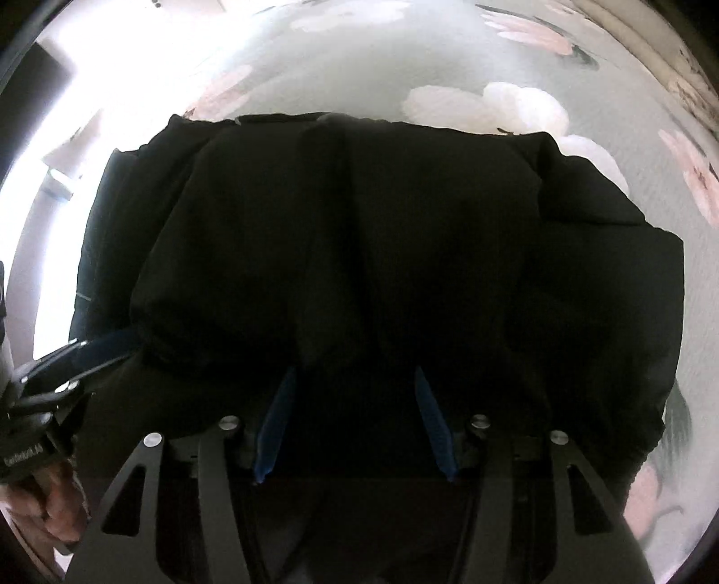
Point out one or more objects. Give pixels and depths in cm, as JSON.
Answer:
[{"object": "garment", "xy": [360, 225], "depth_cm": 10.3}, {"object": "pale sheet", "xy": [360, 68], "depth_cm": 21.3}]

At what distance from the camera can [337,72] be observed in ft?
0.713

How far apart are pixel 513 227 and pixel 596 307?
0.172ft

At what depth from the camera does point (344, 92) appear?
0.666 ft

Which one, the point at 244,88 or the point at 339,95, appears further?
the point at 244,88

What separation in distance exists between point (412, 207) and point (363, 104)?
16.3 centimetres

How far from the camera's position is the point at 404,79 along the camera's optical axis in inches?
7.71

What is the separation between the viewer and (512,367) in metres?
0.097

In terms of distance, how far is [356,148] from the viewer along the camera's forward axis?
0.108 metres

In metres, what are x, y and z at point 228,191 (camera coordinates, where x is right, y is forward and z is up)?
(-0.058, 0.107, 0.049)

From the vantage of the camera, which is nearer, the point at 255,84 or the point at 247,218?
the point at 247,218

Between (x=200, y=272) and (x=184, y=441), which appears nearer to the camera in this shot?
(x=184, y=441)

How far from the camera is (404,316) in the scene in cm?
10.2

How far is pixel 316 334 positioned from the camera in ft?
0.342

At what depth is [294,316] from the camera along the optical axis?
0.106 meters

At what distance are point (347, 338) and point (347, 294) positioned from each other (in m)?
0.016

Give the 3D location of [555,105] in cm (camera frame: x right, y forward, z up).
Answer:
(18.2, 15.7, 18.0)

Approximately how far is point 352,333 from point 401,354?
0.069ft
